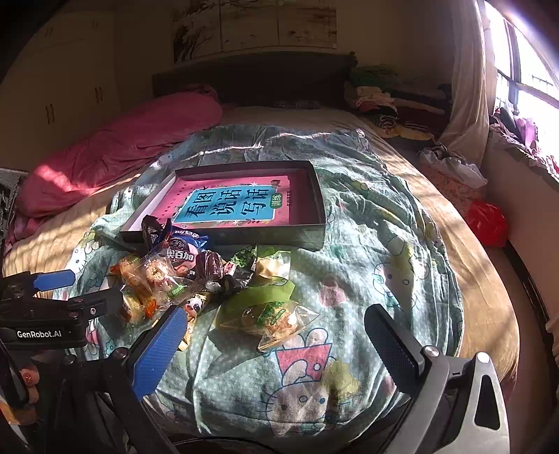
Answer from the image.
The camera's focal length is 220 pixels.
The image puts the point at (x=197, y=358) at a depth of 17.6 centimetres.
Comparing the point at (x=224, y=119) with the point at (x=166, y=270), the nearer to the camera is the point at (x=166, y=270).
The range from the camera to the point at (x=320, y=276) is 23.3 centimetres.
